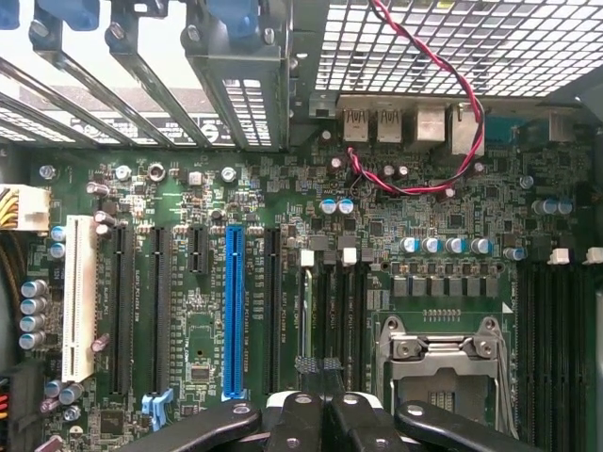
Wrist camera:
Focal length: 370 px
Prompt: what depth is point (441,26) at
1. 0.119 m
2. 0.078 m
Response: 1.

Prompt: Can you tell if point (596,298) is closer to the camera than point (433,83)?
1. No
2. Yes
Response: 1.

Prompt: how far away is point (561,160) from the camera in this shot
1. 0.065 m
2. 0.216 m
3. 0.036 m
4. 0.118 m
Response: 2.

Prompt: Please report the distance between the lens and point (447,261).
1. 0.109 m
2. 0.029 m
3. 0.056 m
4. 0.211 m
Response: 4.

